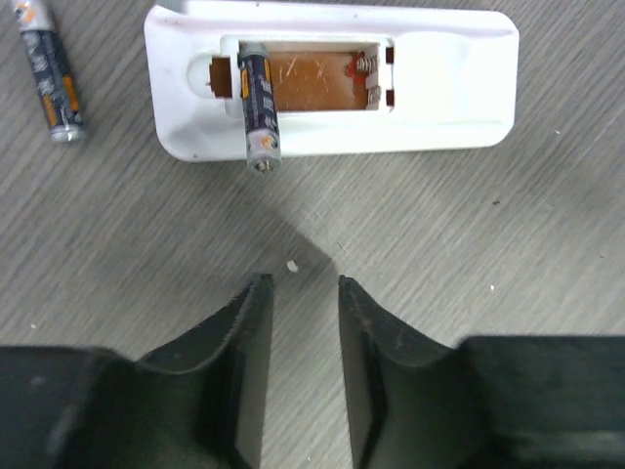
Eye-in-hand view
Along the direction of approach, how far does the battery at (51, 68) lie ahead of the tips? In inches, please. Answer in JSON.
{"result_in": 1.4}
